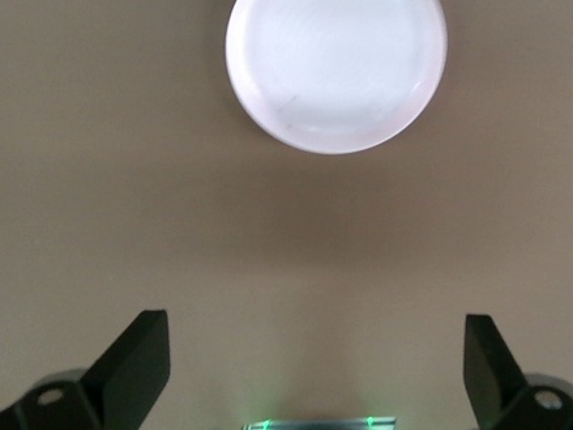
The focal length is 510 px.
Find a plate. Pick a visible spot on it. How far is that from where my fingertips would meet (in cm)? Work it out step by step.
Where the fingertips would meet: pixel (320, 326), depth ≈ 16.4 cm
Plate: pixel (338, 29), depth ≈ 43.5 cm
Forward = object depth - fingertip depth = 43.5 - 16.4 = 27.1 cm
Right of the fingertips ≈ -0.2 cm
Down from the fingertips ≈ -15.7 cm
Distance = √(forward² + right² + down²) = √(27.1² + (-0.2)² + (-15.7)²) = 31.3 cm
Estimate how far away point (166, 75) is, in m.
0.440
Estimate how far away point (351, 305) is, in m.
0.562
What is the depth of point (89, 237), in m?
0.498
